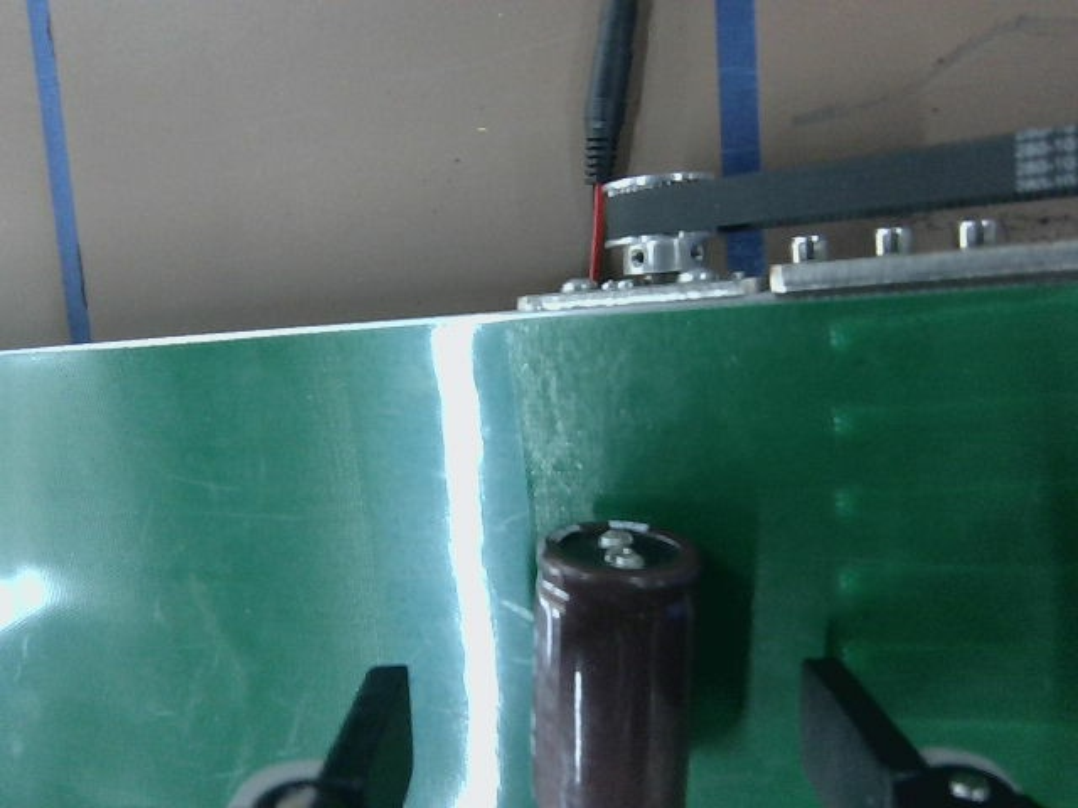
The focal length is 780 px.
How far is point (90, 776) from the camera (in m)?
0.22
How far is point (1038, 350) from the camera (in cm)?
13.2
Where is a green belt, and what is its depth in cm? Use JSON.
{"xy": [218, 556], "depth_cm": 19.9}
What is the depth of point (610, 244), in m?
0.18
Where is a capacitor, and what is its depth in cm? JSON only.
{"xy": [613, 621], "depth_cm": 13.7}
